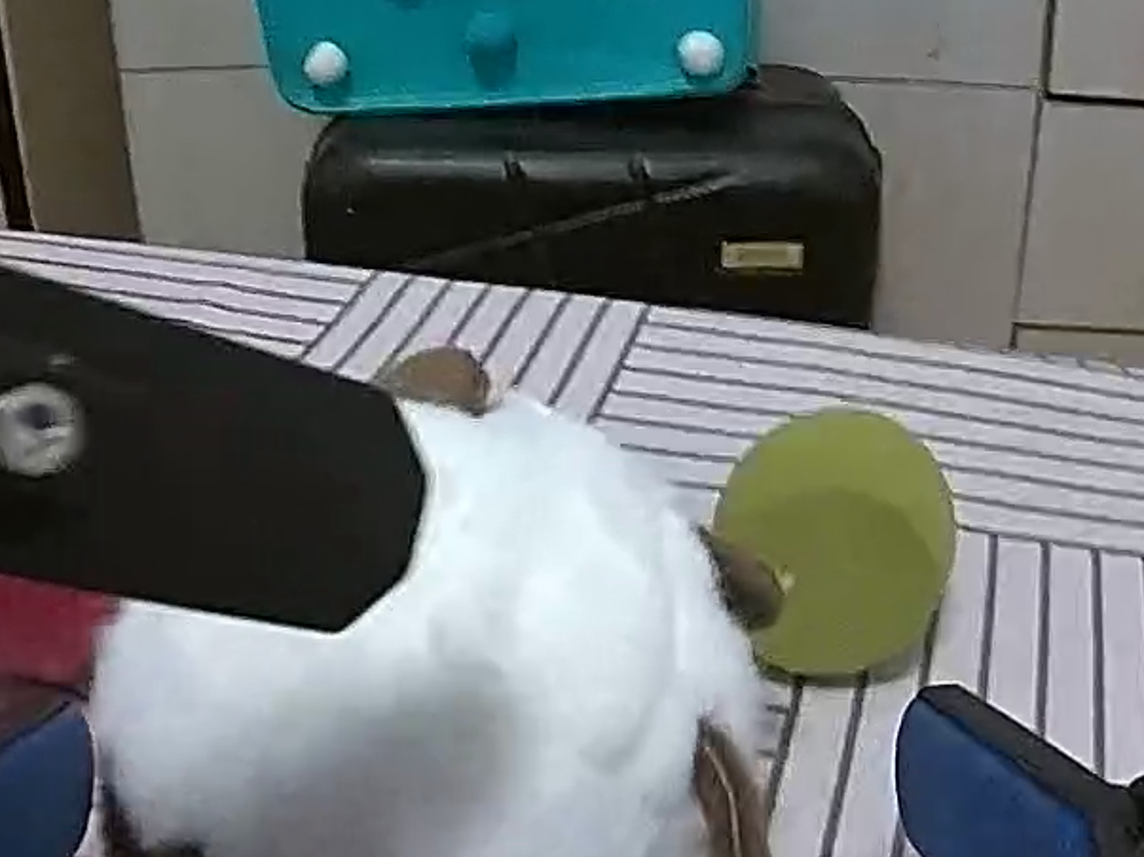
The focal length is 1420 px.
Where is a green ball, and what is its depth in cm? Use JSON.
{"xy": [847, 503], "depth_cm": 20.9}
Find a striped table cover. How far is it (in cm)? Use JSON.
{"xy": [1141, 598], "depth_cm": 23.6}
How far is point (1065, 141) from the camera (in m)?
0.972
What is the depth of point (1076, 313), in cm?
103.8
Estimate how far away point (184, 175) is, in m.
1.091
